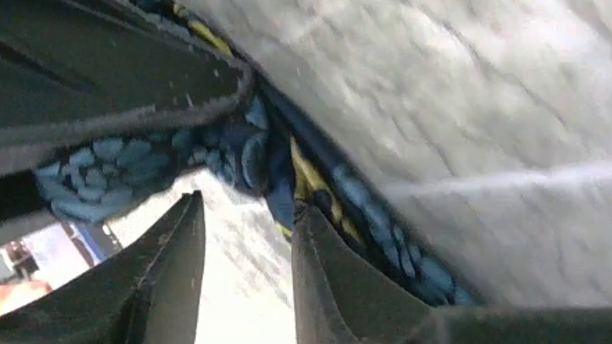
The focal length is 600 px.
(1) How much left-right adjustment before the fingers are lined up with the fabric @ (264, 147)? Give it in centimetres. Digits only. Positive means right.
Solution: 0.5
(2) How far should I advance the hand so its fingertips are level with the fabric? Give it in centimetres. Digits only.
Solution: 0.9
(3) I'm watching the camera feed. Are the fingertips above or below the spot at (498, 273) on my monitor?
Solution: above
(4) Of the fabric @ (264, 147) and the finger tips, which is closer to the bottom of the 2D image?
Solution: the finger tips
